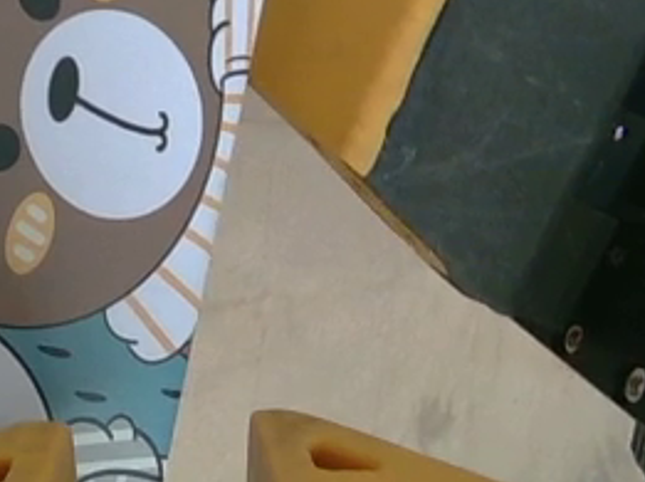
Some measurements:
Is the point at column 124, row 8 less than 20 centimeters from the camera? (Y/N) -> Y.
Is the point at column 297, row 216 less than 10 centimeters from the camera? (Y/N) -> N.
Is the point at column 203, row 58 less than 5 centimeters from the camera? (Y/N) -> N.
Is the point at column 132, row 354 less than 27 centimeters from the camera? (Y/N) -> Y.
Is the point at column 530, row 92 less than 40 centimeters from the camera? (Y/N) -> Y.
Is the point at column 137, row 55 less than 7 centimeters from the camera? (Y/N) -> N.
